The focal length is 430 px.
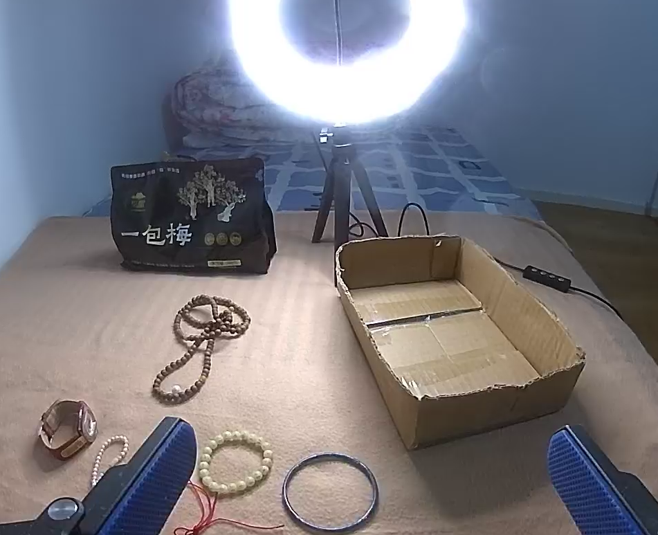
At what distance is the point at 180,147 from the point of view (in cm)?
131.1

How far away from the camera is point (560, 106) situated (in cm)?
162.1

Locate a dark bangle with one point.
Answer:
(329,493)

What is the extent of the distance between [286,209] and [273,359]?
17.44 inches

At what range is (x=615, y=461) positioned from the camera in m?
0.28

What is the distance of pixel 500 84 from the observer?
161.0 centimetres

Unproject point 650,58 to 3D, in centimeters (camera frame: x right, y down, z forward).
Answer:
(148.3, -104.2, 141.0)

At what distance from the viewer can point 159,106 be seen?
1.21 m

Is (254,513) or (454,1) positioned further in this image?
(454,1)

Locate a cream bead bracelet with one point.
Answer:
[234,460]

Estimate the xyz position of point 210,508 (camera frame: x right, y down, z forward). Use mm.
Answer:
(-91, 174, 269)

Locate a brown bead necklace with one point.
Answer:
[202, 339]

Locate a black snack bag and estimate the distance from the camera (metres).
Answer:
[191, 225], 0.562 metres

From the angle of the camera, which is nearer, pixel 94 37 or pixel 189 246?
pixel 189 246

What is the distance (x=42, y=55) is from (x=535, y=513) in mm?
1039

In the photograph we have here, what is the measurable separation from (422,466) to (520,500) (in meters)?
0.08

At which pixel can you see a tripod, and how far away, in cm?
(342,187), 54.2 cm

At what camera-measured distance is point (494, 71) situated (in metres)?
1.58

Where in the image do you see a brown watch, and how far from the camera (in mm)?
(68, 428), 328 mm

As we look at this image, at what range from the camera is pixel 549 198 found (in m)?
1.84

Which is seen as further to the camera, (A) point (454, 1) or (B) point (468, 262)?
(B) point (468, 262)

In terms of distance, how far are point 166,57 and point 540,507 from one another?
1.45m

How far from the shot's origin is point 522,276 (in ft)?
1.83
